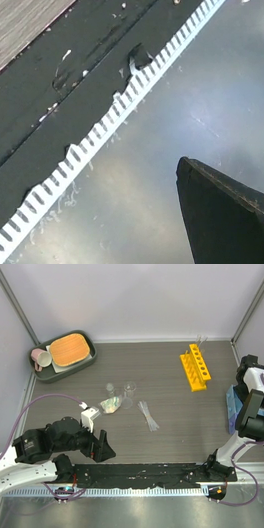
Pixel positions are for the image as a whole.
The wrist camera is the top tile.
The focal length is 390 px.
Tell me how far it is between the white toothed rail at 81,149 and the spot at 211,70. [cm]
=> 21.2 cm
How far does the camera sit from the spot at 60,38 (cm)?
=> 36.2 cm
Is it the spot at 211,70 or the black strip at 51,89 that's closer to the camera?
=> The black strip at 51,89
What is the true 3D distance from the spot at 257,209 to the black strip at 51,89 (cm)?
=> 28.9 cm
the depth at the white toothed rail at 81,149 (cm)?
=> 39.0 cm
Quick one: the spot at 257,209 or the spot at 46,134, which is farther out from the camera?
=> The spot at 46,134
